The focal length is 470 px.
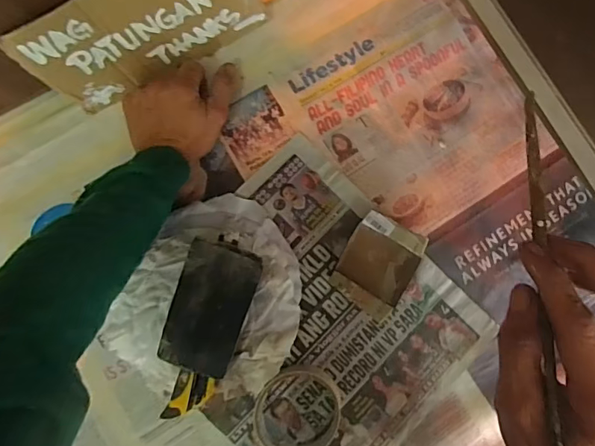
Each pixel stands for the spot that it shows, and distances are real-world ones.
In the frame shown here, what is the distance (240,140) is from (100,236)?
192 mm

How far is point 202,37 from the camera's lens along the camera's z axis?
0.521 metres

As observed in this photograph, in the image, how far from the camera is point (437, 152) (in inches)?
20.15

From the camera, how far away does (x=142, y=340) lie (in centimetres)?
53.0

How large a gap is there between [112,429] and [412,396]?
31.0 centimetres

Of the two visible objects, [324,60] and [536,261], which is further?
[324,60]

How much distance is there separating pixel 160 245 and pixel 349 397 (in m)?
0.256

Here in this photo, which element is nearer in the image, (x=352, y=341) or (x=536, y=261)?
(x=536, y=261)

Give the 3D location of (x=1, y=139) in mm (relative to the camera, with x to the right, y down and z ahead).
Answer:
(-309, -96, 569)

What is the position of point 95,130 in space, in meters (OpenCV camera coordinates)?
(-0.216, -0.106, 0.563)

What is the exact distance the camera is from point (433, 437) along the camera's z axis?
0.510m

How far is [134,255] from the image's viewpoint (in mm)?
438

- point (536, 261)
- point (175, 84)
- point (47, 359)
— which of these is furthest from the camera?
point (175, 84)

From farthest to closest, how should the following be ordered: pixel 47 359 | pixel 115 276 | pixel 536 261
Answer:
pixel 115 276 > pixel 47 359 > pixel 536 261

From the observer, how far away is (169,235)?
0.531 metres

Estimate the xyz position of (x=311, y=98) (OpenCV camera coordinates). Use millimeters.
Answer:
(19, -144, 529)

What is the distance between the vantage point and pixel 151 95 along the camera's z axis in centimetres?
49.0

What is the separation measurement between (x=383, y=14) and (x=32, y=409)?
475mm

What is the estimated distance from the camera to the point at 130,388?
545 mm

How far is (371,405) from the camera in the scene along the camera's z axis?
522 mm

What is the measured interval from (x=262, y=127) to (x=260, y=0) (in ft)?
0.472

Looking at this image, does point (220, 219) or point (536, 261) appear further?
point (220, 219)

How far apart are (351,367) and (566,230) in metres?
0.287
